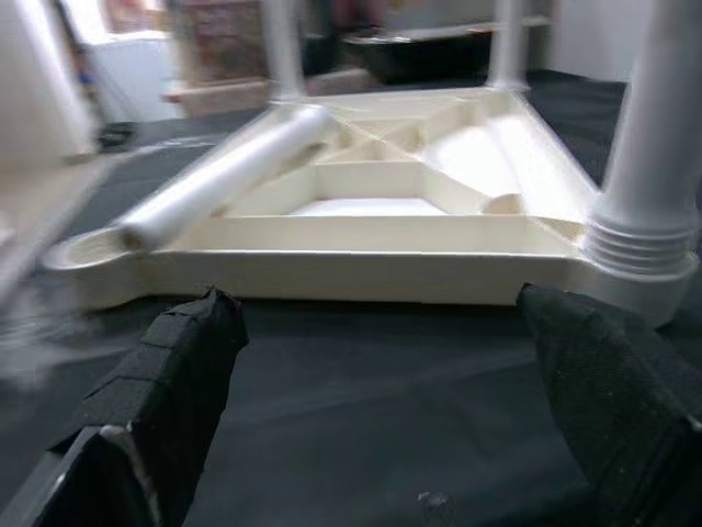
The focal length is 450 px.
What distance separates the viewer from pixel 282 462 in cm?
17.2

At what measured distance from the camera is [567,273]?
0.228 meters

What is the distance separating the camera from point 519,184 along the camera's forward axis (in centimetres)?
35.3

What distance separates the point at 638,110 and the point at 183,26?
3.704 ft

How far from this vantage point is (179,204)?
278 millimetres

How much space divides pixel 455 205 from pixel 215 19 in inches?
38.91

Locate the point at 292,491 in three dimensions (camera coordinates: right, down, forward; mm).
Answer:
(-23, 82, 161)

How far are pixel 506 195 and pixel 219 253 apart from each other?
0.187 m

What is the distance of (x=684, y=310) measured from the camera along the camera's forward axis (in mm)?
227

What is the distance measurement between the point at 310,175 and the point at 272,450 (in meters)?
0.243

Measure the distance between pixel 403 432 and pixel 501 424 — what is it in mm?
39

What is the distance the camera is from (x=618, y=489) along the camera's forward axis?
6.9cm

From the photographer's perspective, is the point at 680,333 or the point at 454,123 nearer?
the point at 680,333

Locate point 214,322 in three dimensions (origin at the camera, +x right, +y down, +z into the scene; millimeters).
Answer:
(-27, 11, 86)

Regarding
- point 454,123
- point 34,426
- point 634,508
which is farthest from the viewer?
point 454,123

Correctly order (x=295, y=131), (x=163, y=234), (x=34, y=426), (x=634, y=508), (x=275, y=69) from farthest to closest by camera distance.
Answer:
(x=275, y=69) → (x=295, y=131) → (x=163, y=234) → (x=34, y=426) → (x=634, y=508)

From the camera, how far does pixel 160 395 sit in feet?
0.214

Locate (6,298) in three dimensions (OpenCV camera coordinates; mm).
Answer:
(-234, 22, 298)

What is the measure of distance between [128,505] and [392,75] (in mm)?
967

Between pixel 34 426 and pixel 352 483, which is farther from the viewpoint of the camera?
pixel 34 426

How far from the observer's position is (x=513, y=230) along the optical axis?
25.9 cm

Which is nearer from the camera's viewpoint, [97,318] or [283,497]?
[283,497]

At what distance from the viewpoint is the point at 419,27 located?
0.879m
